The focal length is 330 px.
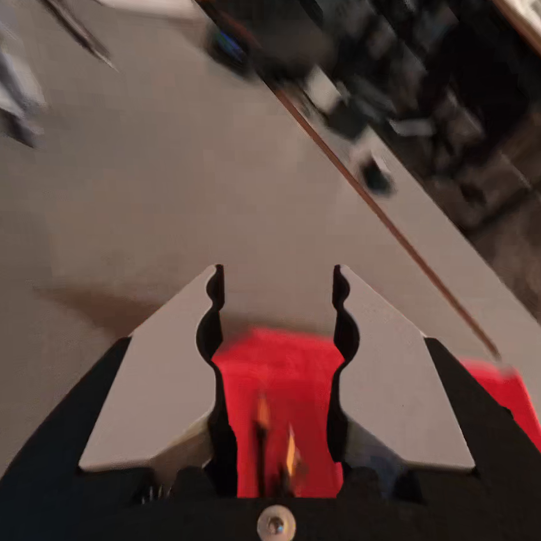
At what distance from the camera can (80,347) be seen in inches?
9.89

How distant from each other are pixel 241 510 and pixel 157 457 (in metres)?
0.021

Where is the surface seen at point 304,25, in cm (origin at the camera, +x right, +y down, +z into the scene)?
(5.9, -40.9, 59.5)

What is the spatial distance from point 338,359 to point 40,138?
338 millimetres

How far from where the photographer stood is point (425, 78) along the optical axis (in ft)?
6.441

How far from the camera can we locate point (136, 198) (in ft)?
1.120

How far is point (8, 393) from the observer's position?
0.219m

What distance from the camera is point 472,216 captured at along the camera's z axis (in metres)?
2.350

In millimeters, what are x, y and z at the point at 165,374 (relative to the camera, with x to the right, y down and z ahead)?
(-26, 26, 80)

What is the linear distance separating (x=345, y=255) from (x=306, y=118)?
262mm

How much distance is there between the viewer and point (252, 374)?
274 mm

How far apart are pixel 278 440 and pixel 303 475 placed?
0.036m

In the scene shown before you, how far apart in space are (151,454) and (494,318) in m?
0.607

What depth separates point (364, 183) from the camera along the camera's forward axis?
545mm

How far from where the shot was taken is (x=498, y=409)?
6.9 cm

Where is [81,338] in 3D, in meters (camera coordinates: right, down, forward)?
(-0.145, 0.054, 0.255)

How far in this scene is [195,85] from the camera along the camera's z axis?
1.548ft

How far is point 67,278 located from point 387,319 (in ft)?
0.870
